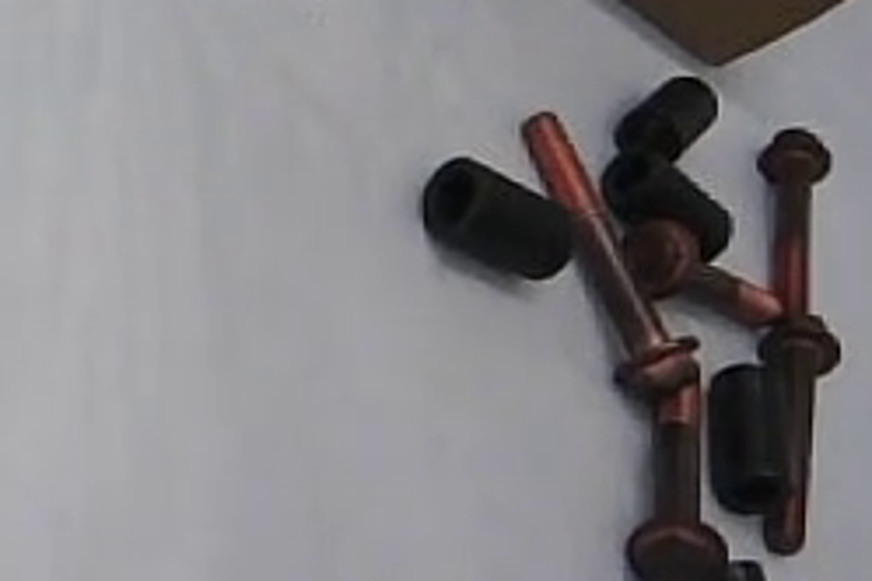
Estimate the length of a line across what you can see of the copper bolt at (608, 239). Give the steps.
Real size ~ 7.2 cm
Edges: (560, 119), (668, 389)
Apparent size = sqrt((668 - 560)**2 + (389 - 119)**2) = 291 px
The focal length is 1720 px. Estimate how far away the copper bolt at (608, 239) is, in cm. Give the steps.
Distance = focal length * real size / apparent size = 1720 * 7.2 / 291 = 42.6 cm
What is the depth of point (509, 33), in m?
0.44
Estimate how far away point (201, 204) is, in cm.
32.1
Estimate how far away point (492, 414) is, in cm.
36.2
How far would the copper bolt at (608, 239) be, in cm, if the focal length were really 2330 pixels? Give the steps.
Distance = focal length * real size / apparent size = 2330 * 7.2 / 291 = 57.6 cm
